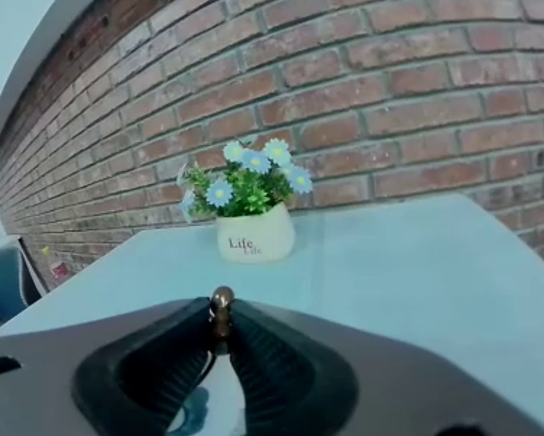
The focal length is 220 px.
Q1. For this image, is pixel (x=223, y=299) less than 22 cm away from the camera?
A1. Yes.

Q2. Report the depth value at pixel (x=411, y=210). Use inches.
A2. Maybe 14.8 in.

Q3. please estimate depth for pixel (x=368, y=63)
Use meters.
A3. I'd estimate 0.320 m.

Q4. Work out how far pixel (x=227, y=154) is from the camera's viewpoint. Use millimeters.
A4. The depth is 286 mm.

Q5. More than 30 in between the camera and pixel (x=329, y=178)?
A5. No.

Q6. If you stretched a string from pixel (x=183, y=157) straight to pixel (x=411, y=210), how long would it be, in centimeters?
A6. About 47.7 cm apart.

